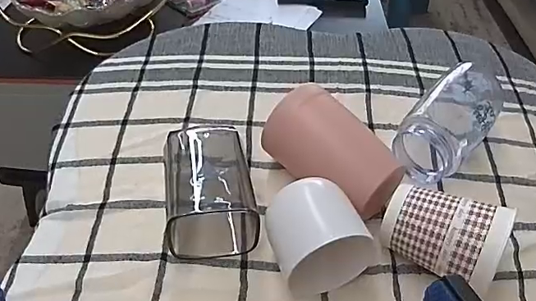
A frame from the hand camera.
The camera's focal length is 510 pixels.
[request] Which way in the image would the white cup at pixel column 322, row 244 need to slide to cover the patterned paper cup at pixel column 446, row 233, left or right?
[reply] right
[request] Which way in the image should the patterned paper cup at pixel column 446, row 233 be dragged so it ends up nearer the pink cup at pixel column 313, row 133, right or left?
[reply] left
